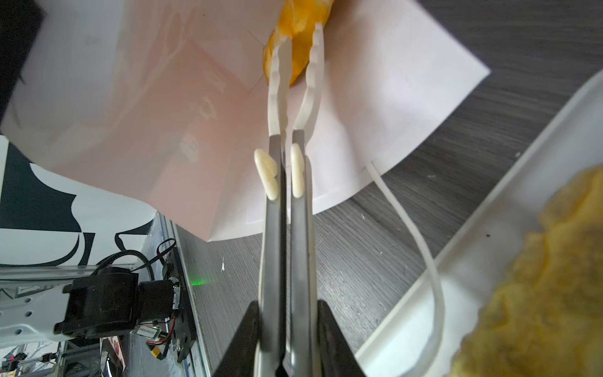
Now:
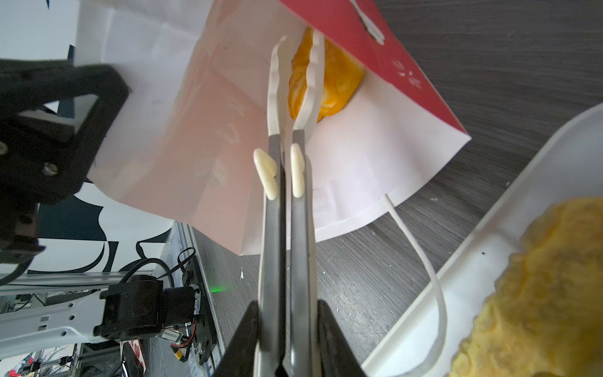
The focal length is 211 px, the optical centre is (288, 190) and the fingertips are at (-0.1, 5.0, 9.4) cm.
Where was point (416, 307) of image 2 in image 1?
[409, 299]
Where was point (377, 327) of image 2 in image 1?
[365, 321]
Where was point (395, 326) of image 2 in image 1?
[385, 320]
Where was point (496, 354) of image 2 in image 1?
[507, 354]
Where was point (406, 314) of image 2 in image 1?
[397, 307]
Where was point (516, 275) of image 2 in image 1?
[535, 257]
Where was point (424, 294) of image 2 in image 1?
[418, 284]
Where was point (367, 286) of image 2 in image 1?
[356, 275]
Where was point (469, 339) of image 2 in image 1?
[474, 336]
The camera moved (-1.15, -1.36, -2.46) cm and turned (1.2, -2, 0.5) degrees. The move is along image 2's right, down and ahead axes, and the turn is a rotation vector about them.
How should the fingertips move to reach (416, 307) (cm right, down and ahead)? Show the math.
Match in image 1: (409, 299)
Lens distortion: small
With the camera's turn undone = (409, 299) rotated by (-1.2, 2, -0.5) degrees = (421, 306)
Parallax in x = 421 - 416 = 5 px, too small to triangulate
Estimated depth ~ 15.9 cm
Right of the camera ~ 9.7 cm
Down from the camera ~ 8.2 cm
From the fingertips = (right, down, depth) - fingertips = (9.7, 8.2, 15.9) - (-0.1, 5.0, 9.4) = (9.8, 3.2, 6.5) cm
Would the fingertips close on that exact spot? no
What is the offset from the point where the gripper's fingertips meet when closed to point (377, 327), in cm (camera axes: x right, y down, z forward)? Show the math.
Match in image 1: (365, 321)
Lens distortion: small
With the camera's turn undone = (365, 321) rotated by (-1.2, 2, -0.5) degrees = (376, 328)
Parallax in x = 376 - 377 = -1 px, too small to triangulate
Estimated depth ~ 18.3 cm
Right of the camera ~ 7.7 cm
Down from the camera ~ 11.1 cm
From the fingertips = (right, down, depth) - fingertips = (7.7, 11.1, 18.3) - (-0.1, 5.0, 9.4) = (7.8, 6.1, 8.9) cm
Would the fingertips close on that exact spot? no
